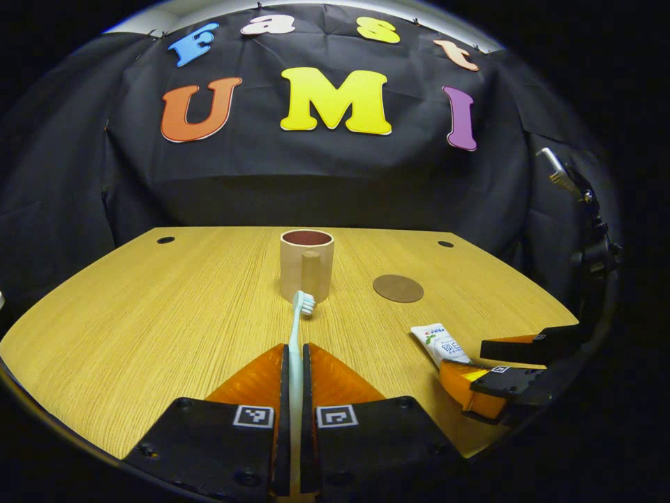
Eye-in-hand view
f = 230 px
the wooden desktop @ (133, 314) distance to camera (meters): 0.198
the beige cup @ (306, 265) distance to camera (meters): 0.256
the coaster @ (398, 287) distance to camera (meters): 0.349
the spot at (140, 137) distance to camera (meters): 0.433
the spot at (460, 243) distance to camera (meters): 0.628
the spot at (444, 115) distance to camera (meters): 0.554
